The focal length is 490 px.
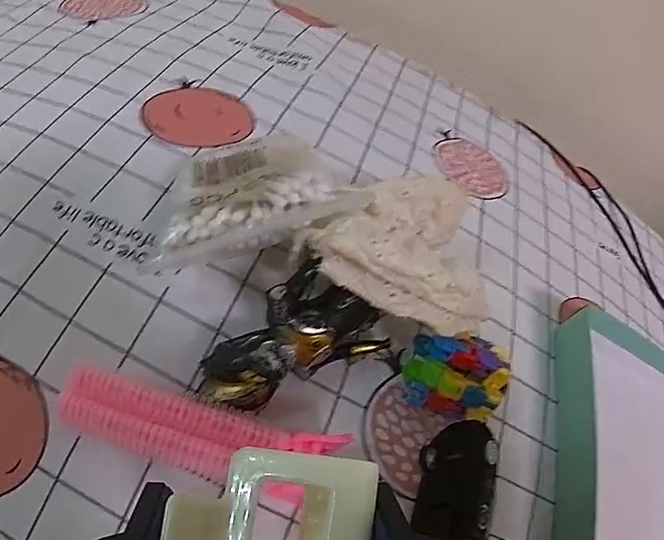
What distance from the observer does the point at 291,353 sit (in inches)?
7.28

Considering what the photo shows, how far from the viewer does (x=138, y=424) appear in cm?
15.8

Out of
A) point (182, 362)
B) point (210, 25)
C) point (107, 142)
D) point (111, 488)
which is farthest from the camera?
point (210, 25)

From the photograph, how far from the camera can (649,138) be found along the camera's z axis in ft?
1.591

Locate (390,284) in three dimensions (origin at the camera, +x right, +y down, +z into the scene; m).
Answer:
(0.023, 0.005, 0.191)

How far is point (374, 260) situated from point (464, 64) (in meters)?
0.351

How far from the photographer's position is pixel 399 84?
41.9cm

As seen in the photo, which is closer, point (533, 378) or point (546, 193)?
point (533, 378)

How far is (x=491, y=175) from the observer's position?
387 mm

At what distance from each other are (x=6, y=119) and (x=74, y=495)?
23.2 centimetres

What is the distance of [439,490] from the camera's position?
175mm

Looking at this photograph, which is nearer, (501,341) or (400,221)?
(400,221)

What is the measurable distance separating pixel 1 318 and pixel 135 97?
17.7 cm

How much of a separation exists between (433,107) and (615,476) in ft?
1.065

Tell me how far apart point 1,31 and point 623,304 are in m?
0.561

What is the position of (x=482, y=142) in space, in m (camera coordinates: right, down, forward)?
(0.134, -0.116, 0.413)

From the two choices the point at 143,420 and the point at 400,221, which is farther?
the point at 400,221

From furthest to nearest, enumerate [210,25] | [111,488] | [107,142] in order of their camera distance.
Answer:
[210,25] > [107,142] > [111,488]

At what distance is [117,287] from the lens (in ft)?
0.693

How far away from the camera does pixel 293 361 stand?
0.613ft

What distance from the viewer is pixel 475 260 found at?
316 mm

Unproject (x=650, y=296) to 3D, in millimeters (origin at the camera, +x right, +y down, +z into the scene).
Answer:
(311, 8, 406)

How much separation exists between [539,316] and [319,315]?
0.615ft
